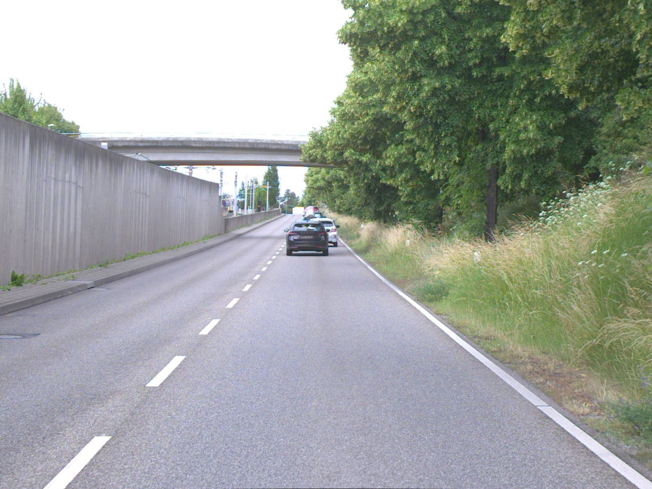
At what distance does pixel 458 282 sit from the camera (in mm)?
25835

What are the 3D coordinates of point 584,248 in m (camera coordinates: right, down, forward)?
(3.59, 0.06, 19.36)

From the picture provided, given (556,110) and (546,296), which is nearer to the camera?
(546,296)

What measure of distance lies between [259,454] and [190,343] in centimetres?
846

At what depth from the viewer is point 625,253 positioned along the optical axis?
60.3ft

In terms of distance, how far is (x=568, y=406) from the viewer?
11893 mm

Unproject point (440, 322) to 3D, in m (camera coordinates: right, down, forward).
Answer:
(1.75, 1.19, 21.35)

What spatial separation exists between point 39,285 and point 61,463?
64.3 feet

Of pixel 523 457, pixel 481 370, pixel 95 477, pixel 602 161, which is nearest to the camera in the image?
pixel 95 477

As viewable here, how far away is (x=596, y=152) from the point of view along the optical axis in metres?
34.2

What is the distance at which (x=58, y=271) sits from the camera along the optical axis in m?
31.4

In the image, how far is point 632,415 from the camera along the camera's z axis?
9.96 meters

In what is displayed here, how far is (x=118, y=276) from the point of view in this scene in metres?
33.9

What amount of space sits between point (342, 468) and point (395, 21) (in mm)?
23954

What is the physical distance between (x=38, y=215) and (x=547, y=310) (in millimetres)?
13322

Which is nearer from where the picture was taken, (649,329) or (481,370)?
(649,329)

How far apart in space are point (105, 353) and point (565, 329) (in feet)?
19.1

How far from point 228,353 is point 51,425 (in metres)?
5.88

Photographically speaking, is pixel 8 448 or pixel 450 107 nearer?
pixel 8 448

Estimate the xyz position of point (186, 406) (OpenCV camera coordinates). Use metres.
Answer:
(-1.16, 1.34, 11.62)

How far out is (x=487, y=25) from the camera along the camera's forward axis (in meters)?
32.2

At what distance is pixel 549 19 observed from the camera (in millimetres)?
13440

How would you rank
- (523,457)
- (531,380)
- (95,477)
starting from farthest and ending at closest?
(531,380) → (523,457) → (95,477)
